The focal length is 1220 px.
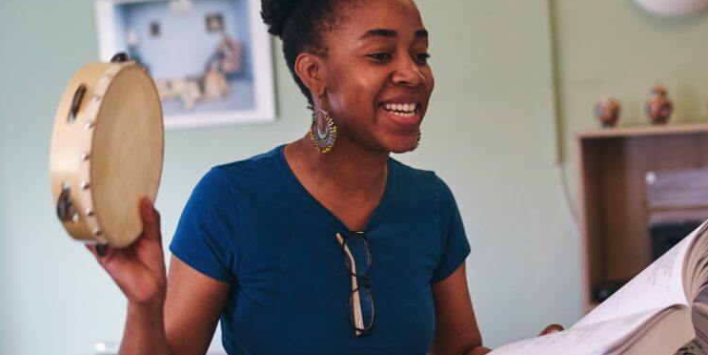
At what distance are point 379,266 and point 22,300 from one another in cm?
320

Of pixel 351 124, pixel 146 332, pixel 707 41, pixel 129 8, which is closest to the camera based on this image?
pixel 146 332

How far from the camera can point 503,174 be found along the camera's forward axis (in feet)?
12.4

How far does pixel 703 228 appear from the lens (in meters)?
1.37

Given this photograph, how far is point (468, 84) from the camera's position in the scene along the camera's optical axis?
3811 mm

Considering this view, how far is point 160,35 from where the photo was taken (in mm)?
4134

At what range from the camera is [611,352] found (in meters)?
1.08

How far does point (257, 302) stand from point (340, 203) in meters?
0.16

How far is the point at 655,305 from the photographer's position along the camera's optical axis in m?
1.18

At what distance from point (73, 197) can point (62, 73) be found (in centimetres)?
338

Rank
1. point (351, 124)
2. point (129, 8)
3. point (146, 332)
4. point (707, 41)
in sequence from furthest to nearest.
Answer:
point (129, 8), point (707, 41), point (351, 124), point (146, 332)

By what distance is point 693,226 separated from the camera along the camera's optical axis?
3.35 metres

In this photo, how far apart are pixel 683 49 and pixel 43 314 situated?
2.39m

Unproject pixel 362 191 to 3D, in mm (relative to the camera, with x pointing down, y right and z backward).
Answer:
(17, 11, -1502)

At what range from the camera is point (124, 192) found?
1.11 metres

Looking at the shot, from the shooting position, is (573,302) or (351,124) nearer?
(351,124)

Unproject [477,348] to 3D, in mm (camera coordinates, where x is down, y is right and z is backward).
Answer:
(231, 167, -1629)

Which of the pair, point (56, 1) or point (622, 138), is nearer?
point (622, 138)

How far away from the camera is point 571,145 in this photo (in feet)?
12.2

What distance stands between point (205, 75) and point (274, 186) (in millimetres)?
2677

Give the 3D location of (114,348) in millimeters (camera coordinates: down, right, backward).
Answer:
(571, -795, -4107)

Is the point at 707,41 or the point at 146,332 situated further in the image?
the point at 707,41

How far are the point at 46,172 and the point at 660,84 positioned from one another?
2160mm
